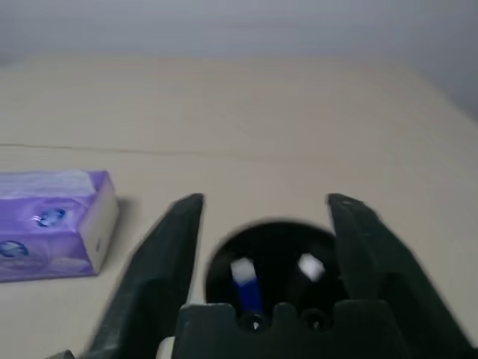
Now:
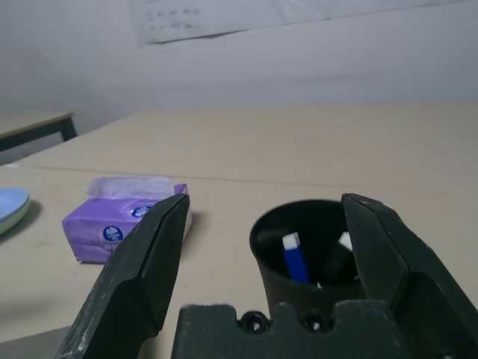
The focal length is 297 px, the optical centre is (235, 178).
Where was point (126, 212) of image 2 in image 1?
[28, 221]
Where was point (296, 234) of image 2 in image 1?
[254, 261]
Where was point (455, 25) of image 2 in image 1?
out of view
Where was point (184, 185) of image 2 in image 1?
[104, 173]
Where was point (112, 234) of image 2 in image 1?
[11, 249]
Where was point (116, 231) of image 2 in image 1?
[16, 246]
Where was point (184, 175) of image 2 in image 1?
[100, 148]
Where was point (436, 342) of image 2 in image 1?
on the gripper
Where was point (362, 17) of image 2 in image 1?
out of view
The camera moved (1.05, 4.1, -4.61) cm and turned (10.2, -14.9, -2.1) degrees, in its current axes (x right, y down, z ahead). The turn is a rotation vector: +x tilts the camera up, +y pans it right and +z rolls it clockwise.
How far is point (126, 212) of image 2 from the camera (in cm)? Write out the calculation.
In image 1: (28, 221)
Lens distortion: small
Corrected for the turn = (28, 221) rotated by (-10.2, 14.9, 2.1) degrees = (120, 262)
Shift in y = 262 − 212 = 50 px
Pixels from centre = 262 − 178 = 84 px
Depth = (focal length × move down − pixels from centre × move ahead) / shift = (297 × 4.1 − 84 × (-4.61)) / 50 = (1217.7 − (-387.24)) / 50 = 1604.94 / 50 = 32.1 cm
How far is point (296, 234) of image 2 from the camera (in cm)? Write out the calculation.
In image 1: (254, 261)
Lens distortion: small
Corrected for the turn = (254, 261) rotated by (-10.2, 14.9, 2.1) degrees = (335, 331)
Shift in y = 331 − 234 = 97 px
Pixels from centre = 331 − 178 = 153 px
Depth = (focal length × move down − pixels from centre × move ahead) / shift = (297 × 4.1 − 153 × (-4.61)) / 97 = (1217.7 − (-705.33)) / 97 = 1923.03 / 97 = 19.8 cm
